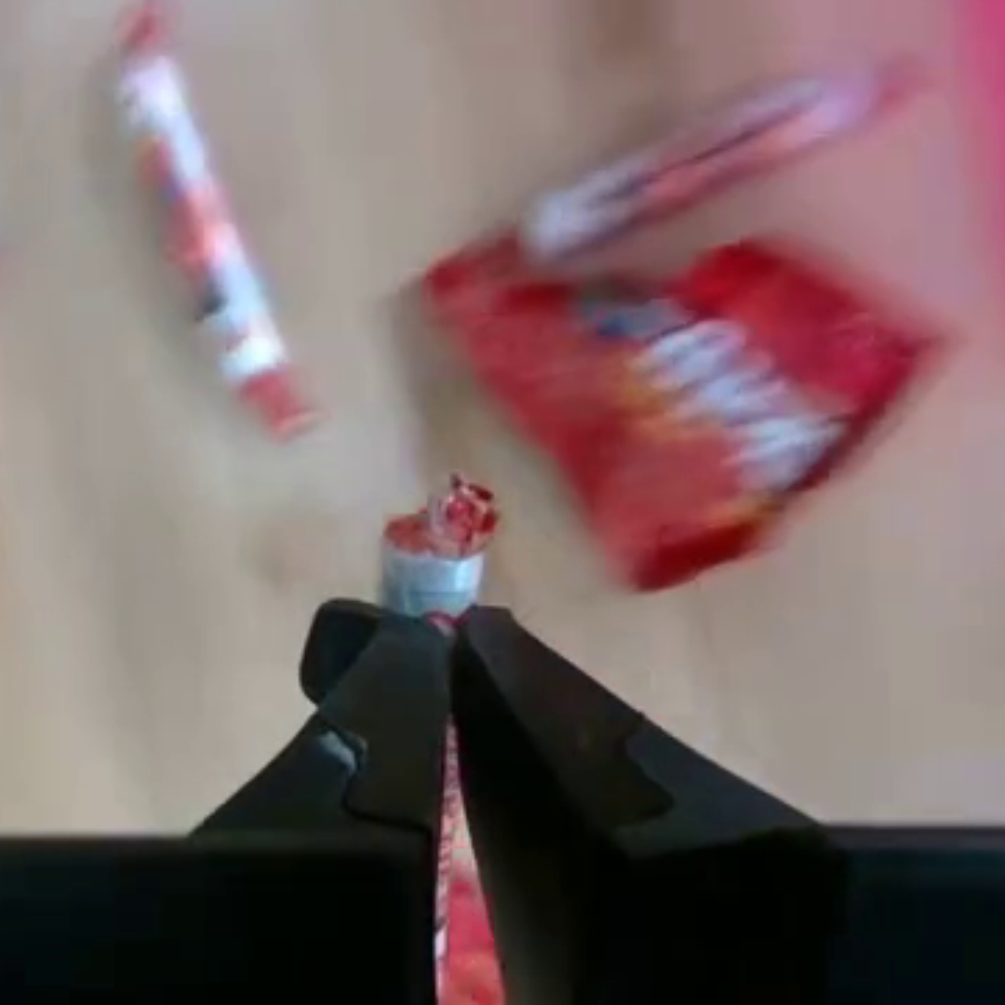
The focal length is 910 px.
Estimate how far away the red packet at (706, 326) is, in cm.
16.2
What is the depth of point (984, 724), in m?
0.18
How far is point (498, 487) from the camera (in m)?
0.18
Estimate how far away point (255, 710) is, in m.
0.19
